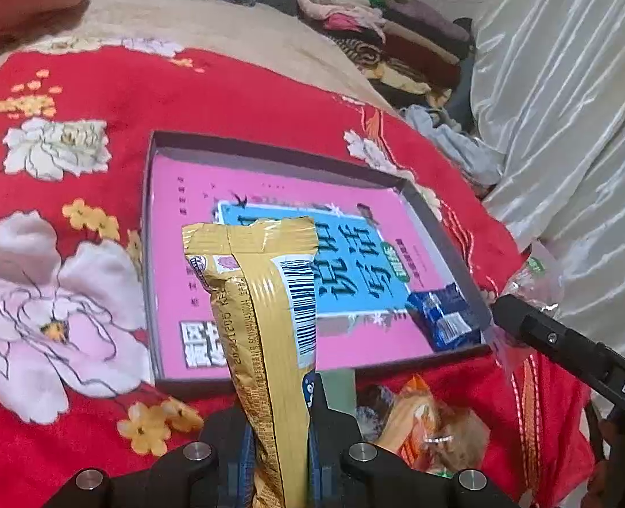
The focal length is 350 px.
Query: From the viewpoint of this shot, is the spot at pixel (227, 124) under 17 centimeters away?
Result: no
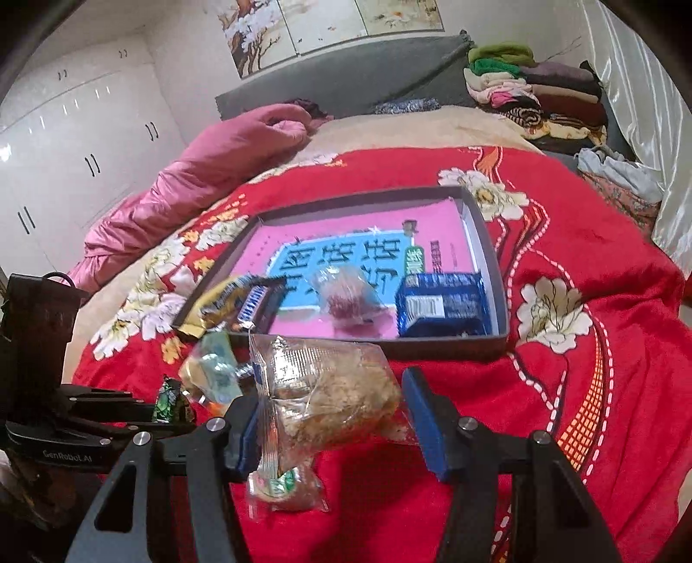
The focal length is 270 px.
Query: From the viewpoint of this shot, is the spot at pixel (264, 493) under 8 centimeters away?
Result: no
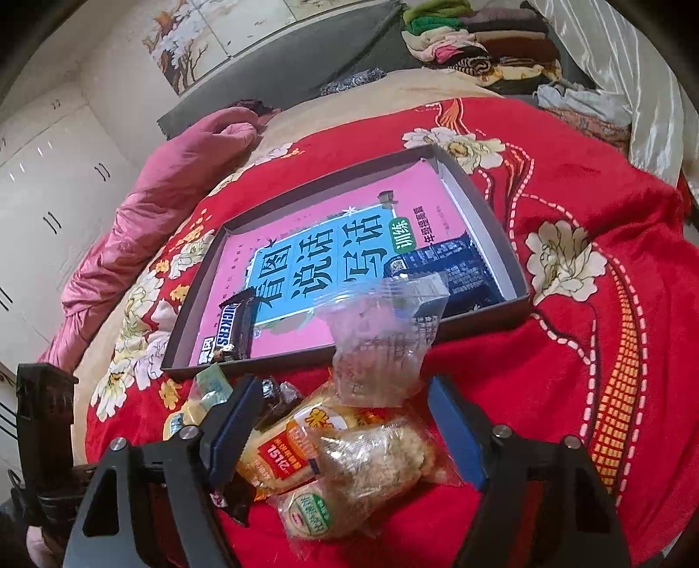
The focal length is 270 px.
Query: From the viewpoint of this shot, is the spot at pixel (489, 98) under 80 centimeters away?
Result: yes
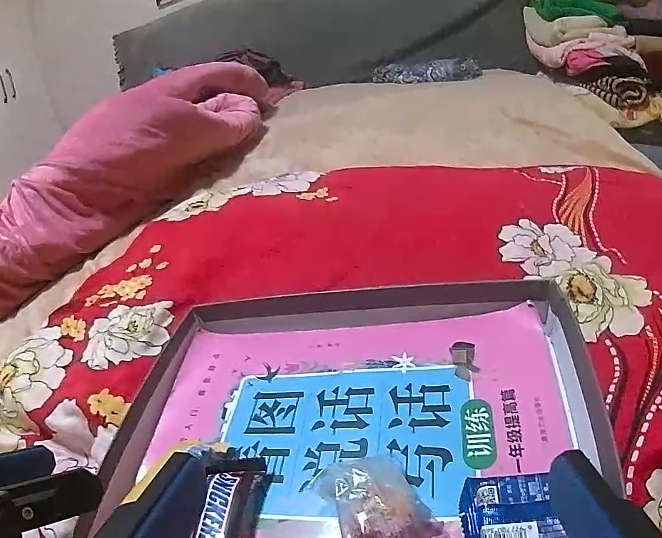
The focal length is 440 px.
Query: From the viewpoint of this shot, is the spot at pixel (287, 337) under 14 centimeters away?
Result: no
